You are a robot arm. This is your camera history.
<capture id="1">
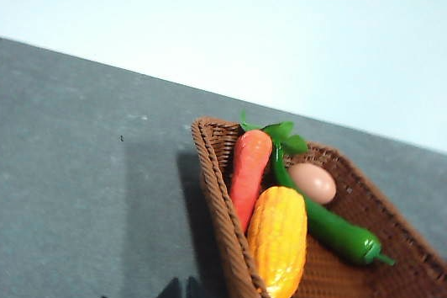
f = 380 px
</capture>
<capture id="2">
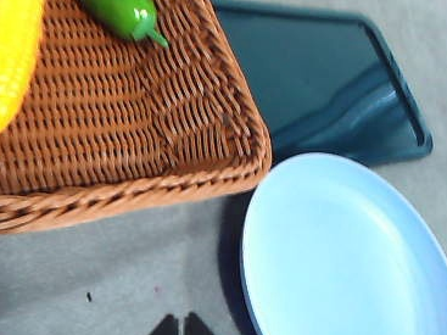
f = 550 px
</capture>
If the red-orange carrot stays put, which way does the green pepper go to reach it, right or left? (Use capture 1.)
Left.
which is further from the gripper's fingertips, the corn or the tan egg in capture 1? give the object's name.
The tan egg.
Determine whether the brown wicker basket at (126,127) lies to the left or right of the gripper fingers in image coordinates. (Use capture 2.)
Left.
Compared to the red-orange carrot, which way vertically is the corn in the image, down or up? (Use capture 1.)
Down.
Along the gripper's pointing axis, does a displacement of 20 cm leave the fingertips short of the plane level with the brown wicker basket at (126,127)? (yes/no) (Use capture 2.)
Yes.
